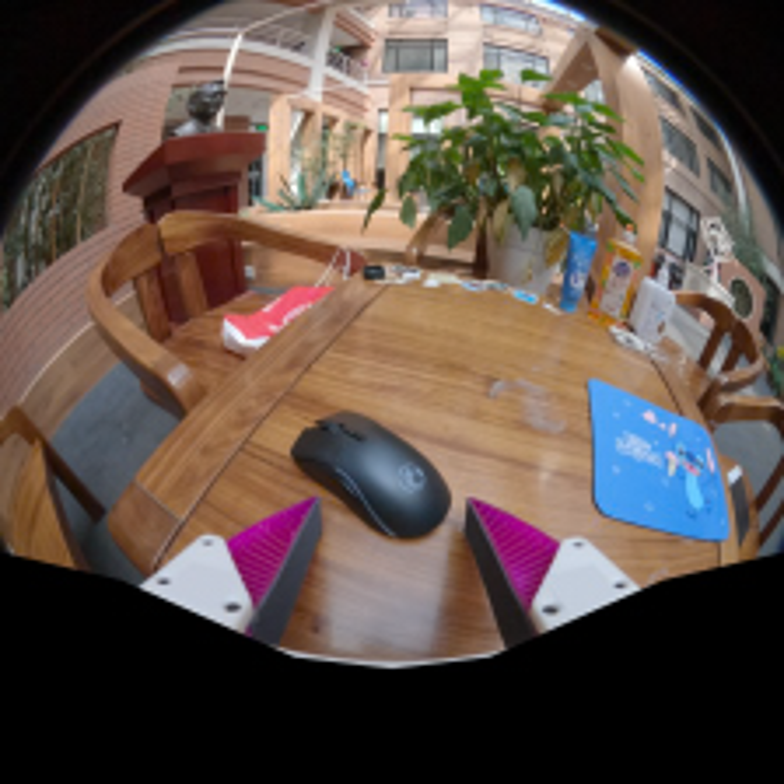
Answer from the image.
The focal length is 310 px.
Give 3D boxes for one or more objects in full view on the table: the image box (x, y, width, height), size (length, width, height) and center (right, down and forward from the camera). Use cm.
- black computer mouse: [290, 413, 162, 126], [11.3, 5.1, 3.8], [-1.6, 5.6, 20.3] cm

